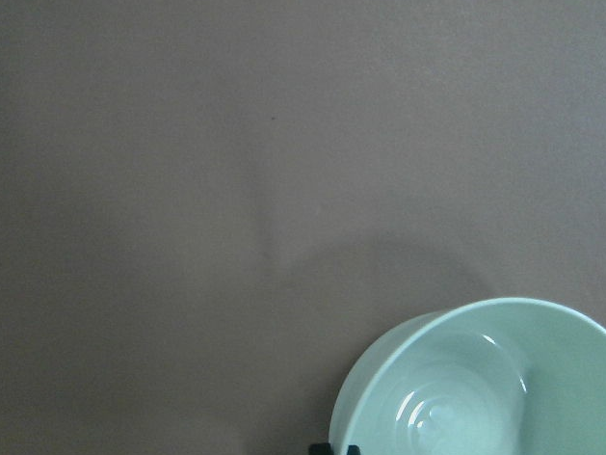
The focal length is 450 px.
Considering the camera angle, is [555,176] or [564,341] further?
[555,176]

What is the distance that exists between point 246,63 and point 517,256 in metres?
0.14

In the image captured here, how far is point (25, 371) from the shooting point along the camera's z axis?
0.17m

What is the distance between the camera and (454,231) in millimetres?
194

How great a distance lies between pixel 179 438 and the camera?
0.568 ft

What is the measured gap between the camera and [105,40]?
17.4cm

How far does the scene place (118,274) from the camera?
17.2 centimetres

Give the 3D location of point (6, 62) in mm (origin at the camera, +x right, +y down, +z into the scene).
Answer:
(-112, -62, 168)

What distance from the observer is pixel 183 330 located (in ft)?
0.57

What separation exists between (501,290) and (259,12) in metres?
0.16

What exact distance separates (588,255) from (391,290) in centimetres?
9.5

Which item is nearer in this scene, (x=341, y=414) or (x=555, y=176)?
(x=341, y=414)

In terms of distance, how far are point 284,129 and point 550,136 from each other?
0.12 m

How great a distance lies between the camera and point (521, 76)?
201 mm

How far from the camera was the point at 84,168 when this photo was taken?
171mm

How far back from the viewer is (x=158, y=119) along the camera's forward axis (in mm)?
176

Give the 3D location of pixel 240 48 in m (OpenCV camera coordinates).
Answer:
(-0.025, -0.072, 0.182)

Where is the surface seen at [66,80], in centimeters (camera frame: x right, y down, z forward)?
(-9.0, -5.6, 17.2)

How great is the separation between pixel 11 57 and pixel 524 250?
0.22 m

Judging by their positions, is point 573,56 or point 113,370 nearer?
point 113,370
